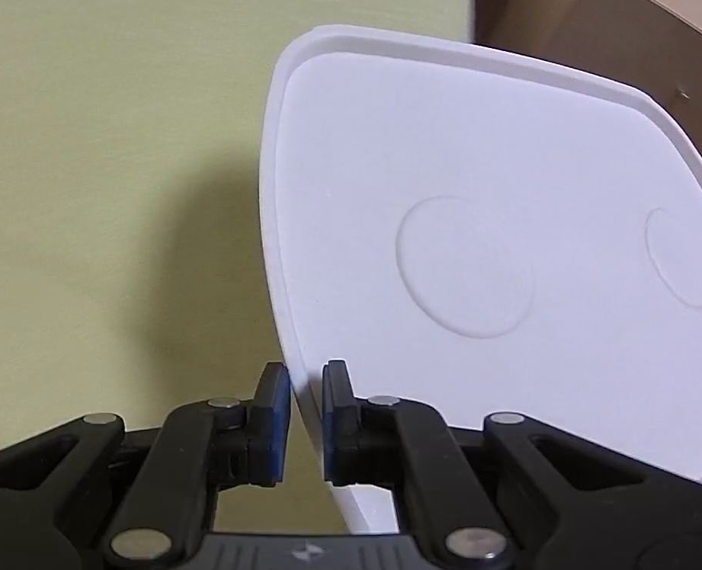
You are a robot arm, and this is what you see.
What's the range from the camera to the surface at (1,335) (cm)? The camera is 21.8 cm from the surface at (1,335).
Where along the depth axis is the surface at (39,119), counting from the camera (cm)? 27.8 cm or so.
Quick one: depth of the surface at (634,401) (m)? Around 0.192 m.
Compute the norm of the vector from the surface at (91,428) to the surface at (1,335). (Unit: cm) It comes to 17.2 cm.
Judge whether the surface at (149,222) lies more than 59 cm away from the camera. no
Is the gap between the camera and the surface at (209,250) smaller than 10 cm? no
